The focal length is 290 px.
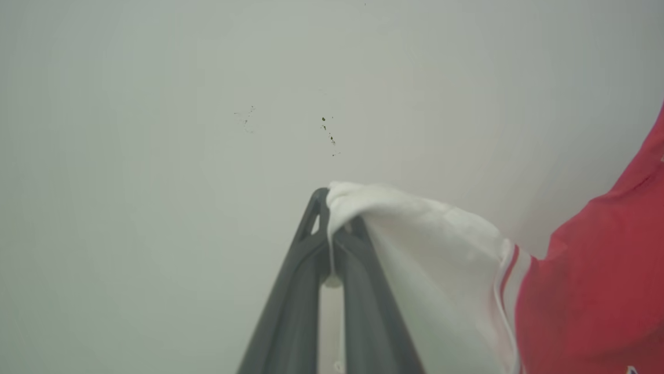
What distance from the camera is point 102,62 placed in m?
0.353

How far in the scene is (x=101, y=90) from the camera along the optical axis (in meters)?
0.354

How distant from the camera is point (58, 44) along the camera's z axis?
34.9cm

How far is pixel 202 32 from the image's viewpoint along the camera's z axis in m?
0.369

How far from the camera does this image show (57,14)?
34.5 cm

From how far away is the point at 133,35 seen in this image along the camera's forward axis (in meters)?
0.353

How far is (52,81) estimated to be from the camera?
351 mm

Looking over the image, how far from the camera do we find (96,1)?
345mm
